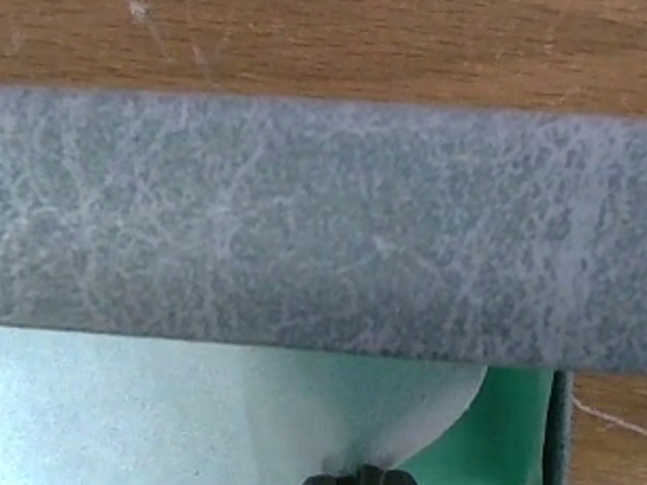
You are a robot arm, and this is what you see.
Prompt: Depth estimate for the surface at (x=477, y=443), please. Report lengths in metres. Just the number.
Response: 0.124

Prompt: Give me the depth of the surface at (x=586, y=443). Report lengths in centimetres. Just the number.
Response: 13.1

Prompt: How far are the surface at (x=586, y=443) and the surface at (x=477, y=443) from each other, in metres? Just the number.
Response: 0.020

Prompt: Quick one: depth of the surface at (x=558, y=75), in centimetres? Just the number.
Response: 13.3

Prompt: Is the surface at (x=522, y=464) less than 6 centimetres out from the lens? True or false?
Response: false

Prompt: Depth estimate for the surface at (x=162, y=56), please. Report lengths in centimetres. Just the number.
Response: 14.2

